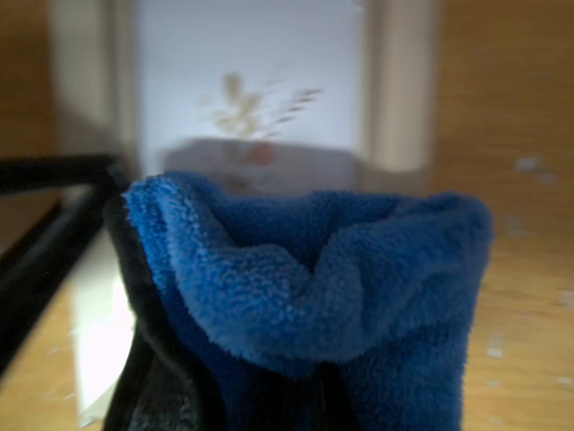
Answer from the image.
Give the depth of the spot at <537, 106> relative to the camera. 10.0cm
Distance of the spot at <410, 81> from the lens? 10.2cm
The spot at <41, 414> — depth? 13.5cm
